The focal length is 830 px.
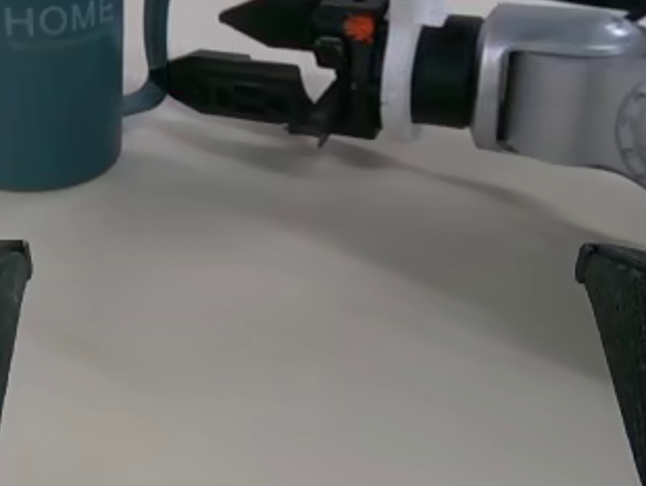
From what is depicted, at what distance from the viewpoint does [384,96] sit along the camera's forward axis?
1.116 ft

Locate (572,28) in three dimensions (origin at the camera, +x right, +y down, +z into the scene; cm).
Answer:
(9.4, -8.2, 32.1)

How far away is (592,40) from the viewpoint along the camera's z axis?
12.46 inches

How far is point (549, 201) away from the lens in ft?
1.212

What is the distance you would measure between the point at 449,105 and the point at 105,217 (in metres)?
0.145

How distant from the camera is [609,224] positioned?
0.359 metres

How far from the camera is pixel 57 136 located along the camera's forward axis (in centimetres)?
32.4

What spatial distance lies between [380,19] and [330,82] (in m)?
0.049

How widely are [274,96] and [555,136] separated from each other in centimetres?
11.5

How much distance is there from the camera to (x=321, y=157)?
384 millimetres

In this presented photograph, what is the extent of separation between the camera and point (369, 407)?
0.837ft

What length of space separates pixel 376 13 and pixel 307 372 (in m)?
0.154

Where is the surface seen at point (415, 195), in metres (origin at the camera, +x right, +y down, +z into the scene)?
(0.039, -0.021, 0.363)

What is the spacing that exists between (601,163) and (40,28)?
0.221 m

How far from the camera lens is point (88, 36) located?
0.311m

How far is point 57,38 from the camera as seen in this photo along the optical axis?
30.1 cm

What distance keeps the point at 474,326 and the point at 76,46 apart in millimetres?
181

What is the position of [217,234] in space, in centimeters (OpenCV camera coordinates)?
(-4.1, -0.3, 32.1)
